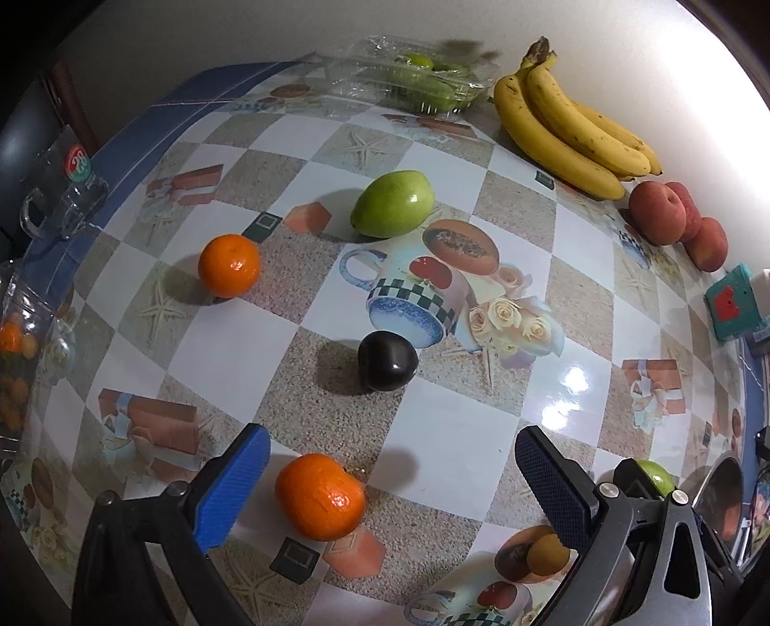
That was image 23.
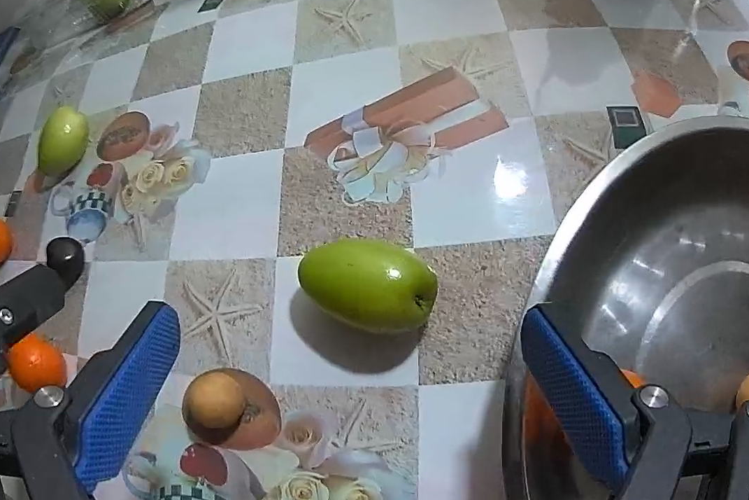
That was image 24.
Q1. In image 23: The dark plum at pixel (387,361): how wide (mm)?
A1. 30mm

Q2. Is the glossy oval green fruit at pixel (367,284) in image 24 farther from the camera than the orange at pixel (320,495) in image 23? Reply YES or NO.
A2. YES

